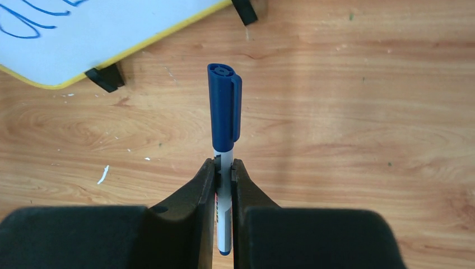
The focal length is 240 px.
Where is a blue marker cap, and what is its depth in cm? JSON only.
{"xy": [224, 81], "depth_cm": 9.8}
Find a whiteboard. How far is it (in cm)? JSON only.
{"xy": [65, 36], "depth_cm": 20.8}
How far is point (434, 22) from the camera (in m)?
0.19
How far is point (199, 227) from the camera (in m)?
0.08
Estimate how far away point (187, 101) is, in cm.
25.6
